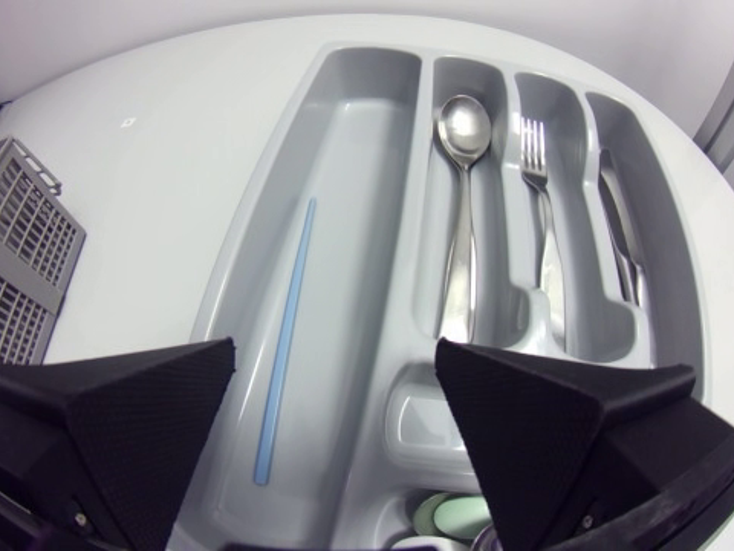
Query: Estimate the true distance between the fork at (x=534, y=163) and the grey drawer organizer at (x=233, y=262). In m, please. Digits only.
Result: 0.228
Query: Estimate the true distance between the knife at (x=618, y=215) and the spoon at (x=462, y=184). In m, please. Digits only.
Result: 0.137
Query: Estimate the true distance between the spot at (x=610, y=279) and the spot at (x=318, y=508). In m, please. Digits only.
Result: 0.205
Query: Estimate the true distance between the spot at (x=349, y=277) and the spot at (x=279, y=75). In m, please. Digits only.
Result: 0.258
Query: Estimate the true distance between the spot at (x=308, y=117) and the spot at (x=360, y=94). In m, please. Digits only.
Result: 0.083
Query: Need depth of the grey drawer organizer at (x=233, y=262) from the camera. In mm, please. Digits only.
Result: 156
